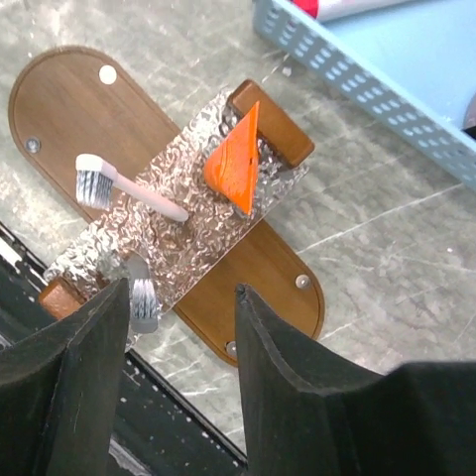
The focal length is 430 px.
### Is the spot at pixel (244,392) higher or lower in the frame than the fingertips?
lower

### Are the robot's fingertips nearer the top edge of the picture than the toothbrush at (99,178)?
no

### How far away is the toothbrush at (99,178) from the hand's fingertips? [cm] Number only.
4.9

